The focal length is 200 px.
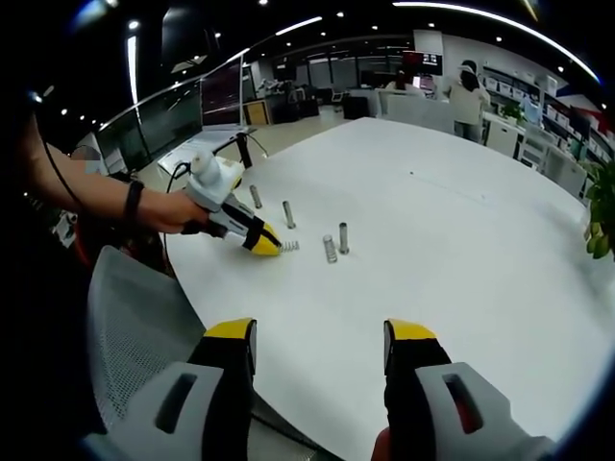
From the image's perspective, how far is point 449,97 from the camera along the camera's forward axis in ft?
5.186

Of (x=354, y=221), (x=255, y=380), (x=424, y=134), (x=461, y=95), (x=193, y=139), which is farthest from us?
(x=461, y=95)

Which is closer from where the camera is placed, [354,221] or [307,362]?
[307,362]

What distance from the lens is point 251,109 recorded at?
14.246ft

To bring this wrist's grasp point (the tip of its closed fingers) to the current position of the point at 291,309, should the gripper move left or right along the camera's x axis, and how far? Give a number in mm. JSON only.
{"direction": "left", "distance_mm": 37}

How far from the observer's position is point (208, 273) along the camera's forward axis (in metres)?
0.336

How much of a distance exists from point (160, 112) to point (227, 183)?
241.57 inches

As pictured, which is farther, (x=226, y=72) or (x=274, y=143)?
(x=274, y=143)

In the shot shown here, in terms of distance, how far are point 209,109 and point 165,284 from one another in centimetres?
64.1

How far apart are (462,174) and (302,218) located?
503 millimetres

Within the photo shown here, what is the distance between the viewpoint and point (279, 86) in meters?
4.189

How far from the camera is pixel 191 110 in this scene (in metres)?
4.047

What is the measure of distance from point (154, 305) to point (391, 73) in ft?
19.093

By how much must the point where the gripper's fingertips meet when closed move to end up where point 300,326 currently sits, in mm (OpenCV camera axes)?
(-24, 59, 124)

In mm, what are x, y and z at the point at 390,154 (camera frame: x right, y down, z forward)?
(250, -269, 607)

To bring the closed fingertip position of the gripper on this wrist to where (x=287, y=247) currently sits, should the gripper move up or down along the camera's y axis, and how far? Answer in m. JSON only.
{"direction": "up", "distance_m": 0.040}

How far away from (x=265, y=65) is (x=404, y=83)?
4.759 meters

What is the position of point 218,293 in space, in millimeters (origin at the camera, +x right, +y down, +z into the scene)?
(-161, 97, 301)

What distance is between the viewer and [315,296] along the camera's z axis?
0.280 meters

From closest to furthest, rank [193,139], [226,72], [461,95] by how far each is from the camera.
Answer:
[226,72], [193,139], [461,95]

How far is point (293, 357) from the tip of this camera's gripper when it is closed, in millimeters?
133

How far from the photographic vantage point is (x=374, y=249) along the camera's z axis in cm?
32.9

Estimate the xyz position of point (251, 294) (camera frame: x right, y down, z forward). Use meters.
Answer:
(-0.099, 0.092, 0.294)

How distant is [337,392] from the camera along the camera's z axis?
0.589ft

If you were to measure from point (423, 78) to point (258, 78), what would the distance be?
4.344 metres

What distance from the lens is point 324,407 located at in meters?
0.167

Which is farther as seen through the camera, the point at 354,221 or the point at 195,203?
the point at 354,221
